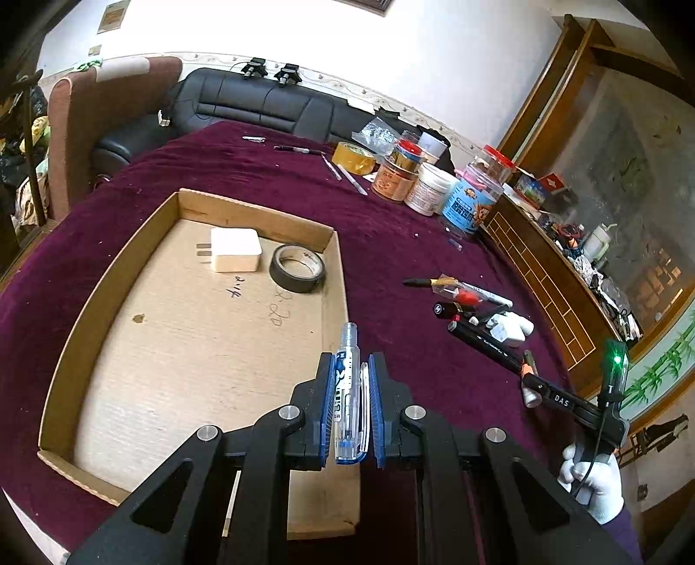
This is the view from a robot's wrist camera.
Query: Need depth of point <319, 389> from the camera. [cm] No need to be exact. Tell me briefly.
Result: Along the camera's viewing axis, point <319, 389> is 9 centimetres out.
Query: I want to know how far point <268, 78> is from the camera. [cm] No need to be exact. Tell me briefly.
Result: From the viewpoint of this photo, point <268, 78> is 116 centimetres away.
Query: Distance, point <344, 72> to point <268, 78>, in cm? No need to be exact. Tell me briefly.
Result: A string stretched from point <344, 72> to point <268, 78> would measure 47 centimetres.
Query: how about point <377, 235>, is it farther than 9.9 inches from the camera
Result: yes
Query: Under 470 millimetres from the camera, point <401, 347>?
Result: yes
